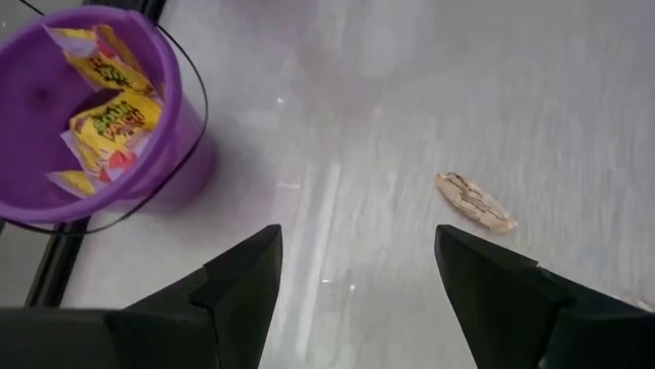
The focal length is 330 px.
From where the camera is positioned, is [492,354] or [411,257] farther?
[411,257]

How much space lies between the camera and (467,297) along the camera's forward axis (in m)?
0.09

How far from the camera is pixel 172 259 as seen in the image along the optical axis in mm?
333

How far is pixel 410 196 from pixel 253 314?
0.867 feet

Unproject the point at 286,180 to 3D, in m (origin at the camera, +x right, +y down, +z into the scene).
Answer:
(-0.045, -0.007, 0.342)

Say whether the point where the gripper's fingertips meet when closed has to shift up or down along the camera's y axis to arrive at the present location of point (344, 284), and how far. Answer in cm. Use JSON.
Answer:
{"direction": "down", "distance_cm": 7.1}

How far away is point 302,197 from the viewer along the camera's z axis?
1.101 ft

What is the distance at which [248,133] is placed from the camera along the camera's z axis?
360 millimetres

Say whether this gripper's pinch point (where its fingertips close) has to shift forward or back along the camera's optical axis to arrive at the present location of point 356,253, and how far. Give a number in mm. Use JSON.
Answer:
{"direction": "forward", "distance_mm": 206}

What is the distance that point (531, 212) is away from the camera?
30.7 centimetres

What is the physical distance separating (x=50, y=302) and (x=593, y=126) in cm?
56.7

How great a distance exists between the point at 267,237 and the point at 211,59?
1.173 ft

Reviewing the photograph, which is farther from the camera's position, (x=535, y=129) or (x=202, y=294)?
(x=535, y=129)

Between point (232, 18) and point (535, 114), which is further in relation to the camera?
point (232, 18)

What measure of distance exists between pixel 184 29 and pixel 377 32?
0.23m

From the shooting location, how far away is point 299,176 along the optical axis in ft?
1.12

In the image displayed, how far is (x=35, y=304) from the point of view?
1.077 feet

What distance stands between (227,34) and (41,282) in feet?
1.09

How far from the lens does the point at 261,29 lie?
0.39 meters

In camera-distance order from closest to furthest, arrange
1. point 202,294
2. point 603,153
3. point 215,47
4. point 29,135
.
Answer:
point 202,294, point 29,135, point 603,153, point 215,47

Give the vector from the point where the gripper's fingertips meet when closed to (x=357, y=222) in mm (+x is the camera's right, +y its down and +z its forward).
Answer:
(17, 15, 213)

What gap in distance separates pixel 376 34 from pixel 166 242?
1.050 ft

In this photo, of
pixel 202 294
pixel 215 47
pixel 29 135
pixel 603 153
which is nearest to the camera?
pixel 202 294

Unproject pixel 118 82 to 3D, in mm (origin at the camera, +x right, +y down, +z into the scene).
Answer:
(-188, -94, 292)

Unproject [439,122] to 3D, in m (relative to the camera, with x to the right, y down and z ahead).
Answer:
(0.112, -0.067, 0.339)

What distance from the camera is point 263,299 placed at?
0.09 meters

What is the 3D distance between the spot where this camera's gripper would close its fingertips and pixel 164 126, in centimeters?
17.4
